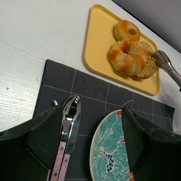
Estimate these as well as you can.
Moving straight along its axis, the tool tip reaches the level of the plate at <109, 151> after 0.03 m.
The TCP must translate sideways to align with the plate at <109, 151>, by 0.03 m to the right.
